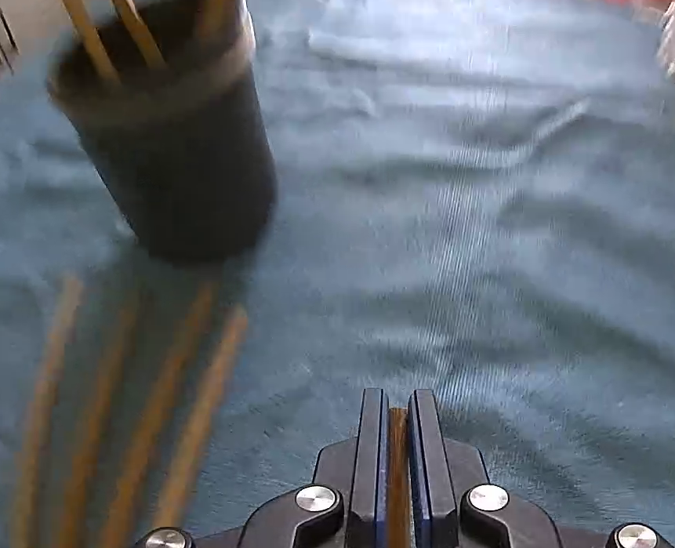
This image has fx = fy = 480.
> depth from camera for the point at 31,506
155 millimetres.
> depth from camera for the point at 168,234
201 millimetres.
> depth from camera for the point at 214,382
180 millimetres.
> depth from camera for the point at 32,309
213 millimetres.
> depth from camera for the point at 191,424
170 millimetres.
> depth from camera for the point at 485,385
168 millimetres.
